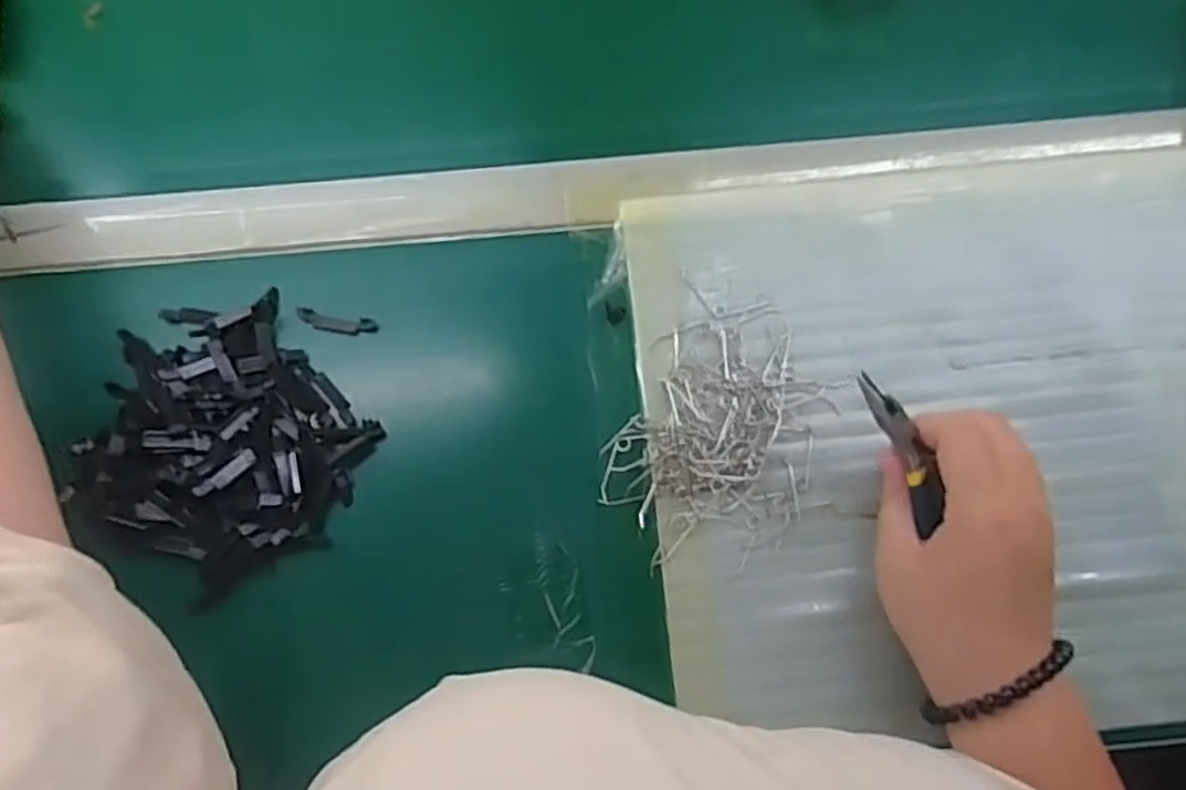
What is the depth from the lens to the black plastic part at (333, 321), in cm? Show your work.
Edge pixels: (297, 316), (380, 330)
Physical size parallel to the image plane ≈ 4.6 cm
Apparent size = √((380 − 297)² + (330 − 316)²) = 84 px
Focal length ≈ 810 px
Distance from the camera = focal length × physical size ÷ apparent size = 810 × 4.6 ÷ 84 = 44.4 cm
